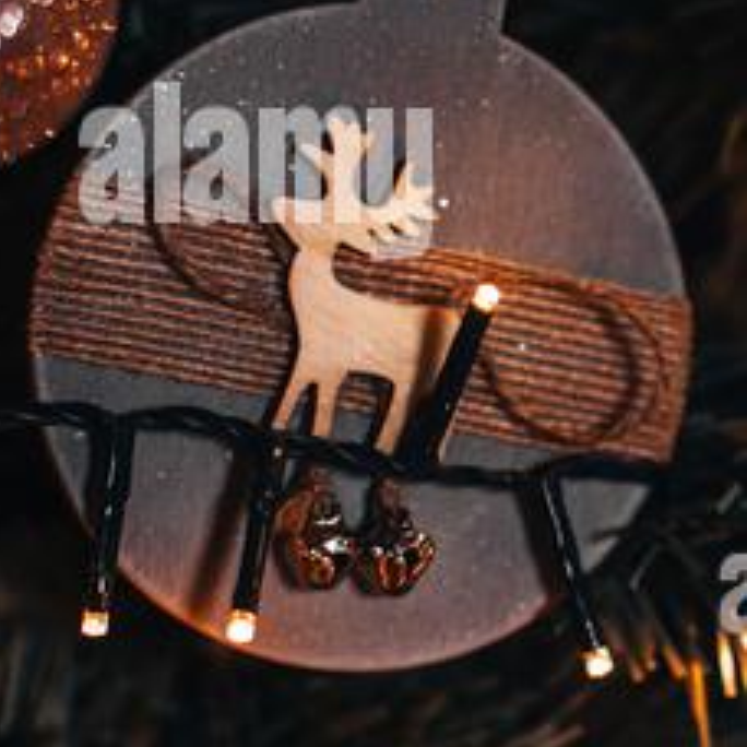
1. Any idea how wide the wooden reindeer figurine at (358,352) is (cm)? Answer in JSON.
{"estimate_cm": 2.1}
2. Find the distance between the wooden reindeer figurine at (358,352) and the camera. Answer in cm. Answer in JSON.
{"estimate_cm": 43.2}
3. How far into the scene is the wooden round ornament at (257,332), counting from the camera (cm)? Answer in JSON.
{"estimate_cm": 43.4}
